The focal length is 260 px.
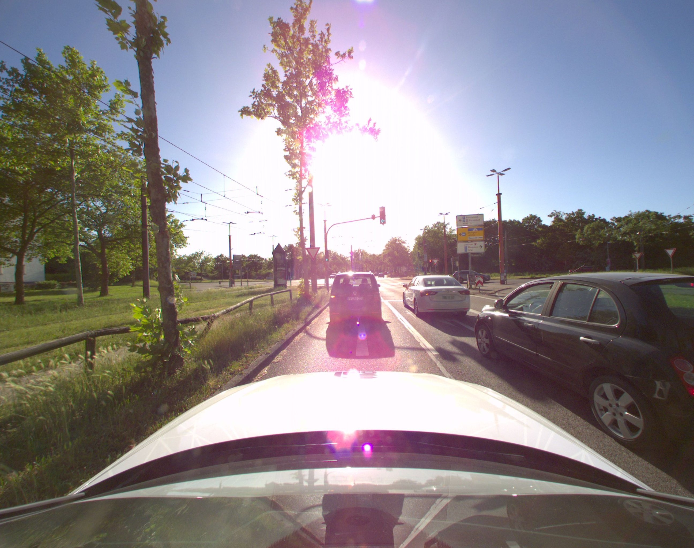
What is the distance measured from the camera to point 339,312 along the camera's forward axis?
8140 millimetres

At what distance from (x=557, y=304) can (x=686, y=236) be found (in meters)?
79.5

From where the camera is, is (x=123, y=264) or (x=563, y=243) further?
(x=563, y=243)

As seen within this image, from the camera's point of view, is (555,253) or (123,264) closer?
(123,264)

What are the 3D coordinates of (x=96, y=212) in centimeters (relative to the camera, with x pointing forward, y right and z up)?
(2750, -2708, 630)

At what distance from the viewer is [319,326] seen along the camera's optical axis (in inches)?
306

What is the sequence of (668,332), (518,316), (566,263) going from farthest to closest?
(566,263), (518,316), (668,332)

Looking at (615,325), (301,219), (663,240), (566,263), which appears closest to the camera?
(615,325)

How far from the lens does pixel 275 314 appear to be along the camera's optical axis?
768 cm

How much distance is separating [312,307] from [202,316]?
20.5 feet

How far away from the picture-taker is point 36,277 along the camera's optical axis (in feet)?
129

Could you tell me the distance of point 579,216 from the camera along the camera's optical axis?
5987 centimetres

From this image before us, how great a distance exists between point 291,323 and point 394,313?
413 cm

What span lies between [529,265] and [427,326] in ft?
224

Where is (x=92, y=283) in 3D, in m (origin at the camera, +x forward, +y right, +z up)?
(35.55, -35.55, -1.54)

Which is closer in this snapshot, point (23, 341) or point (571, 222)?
point (23, 341)

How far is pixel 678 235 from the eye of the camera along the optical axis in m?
51.8

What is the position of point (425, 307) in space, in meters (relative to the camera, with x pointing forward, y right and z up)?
(8.62, 2.43, -1.14)

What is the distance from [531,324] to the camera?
3423 mm

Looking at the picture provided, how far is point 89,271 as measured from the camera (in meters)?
36.3

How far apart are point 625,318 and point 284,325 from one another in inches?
253

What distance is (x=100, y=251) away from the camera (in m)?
30.9

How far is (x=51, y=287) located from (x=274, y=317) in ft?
162
